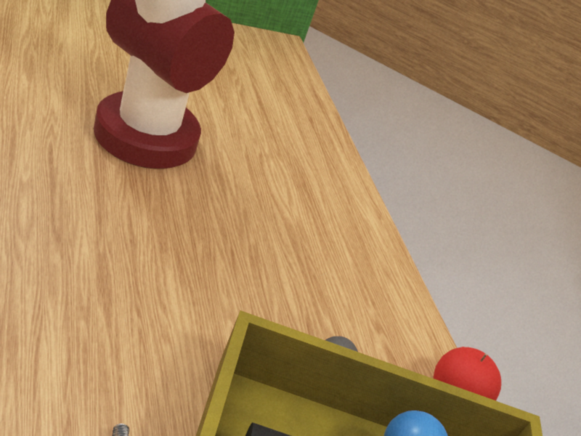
From the viewpoint of this photo, point (x=547, y=199) is 2790 mm away.
Going straight from point (x=376, y=269) to point (x=547, y=199) covers 2108 mm.
The distance separating point (x=221, y=402) and point (x=199, y=96) is roughly 612 mm.
From the look of it, point (x=199, y=96) is 1078 mm from the camera.
Of the two, point (x=394, y=353) and point (x=189, y=132), the farther is point (x=189, y=132).
Point (x=221, y=402) lies at roughly 570 mm from the camera.
From the viewpoint of this photo, point (x=289, y=310) is 784 mm away.
